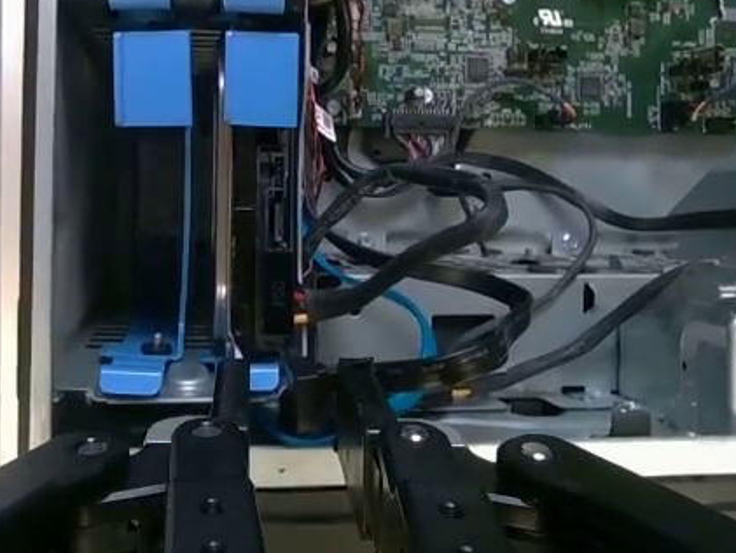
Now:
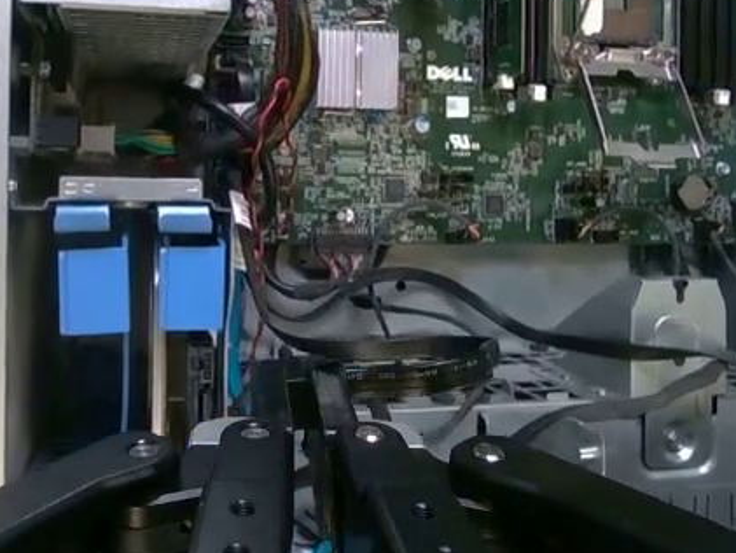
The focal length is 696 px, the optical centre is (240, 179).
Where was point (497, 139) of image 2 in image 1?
[593, 15]
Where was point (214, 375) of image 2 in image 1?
[286, 184]
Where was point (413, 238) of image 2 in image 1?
[499, 123]
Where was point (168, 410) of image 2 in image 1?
[234, 221]
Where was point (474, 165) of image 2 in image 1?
[567, 43]
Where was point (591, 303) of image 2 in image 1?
[710, 178]
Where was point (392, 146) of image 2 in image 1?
[474, 21]
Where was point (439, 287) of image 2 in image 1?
[528, 180]
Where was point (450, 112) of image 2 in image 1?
out of view
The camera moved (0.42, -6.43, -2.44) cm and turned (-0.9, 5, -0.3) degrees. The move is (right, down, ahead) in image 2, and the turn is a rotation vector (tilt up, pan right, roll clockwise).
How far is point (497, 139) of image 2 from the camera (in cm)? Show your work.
Match in image 1: (593, 15)
Lens distortion: small
Without the rotation = (593, 15) rotated by (0.9, -5, 0.3) degrees = (522, 12)
Disparity in y = 12 − 139 = -127 px
Pixels from centre = 12 − 179 = -167 px
Depth = (focal length × move down − pixels from centre × move ahead) ÷ disparity = (696 × (-6.43) − (-167) × (-2.44)) ÷ (-127) = (-4475.28 − 407.48) ÷ (-127) = -4882.76 ÷ (-127) = 38.4 cm
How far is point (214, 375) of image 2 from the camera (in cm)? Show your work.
Match in image 1: (286, 184)
Lens distortion: small
Without the rotation = (286, 184) rotated by (0.9, -5, 0.3) degrees = (225, 173)
Disparity in y = 173 − 375 = -202 px
Pixels from centre = 173 − 179 = -6 px
Depth = (focal length × move down − pixels from centre × move ahead) ÷ disparity = (696 × (-6.43) − (-6) × (-2.44)) ÷ (-202) = (-4475.28 − 14.64) ÷ (-202) = -4489.92 ÷ (-202) = 22.2 cm
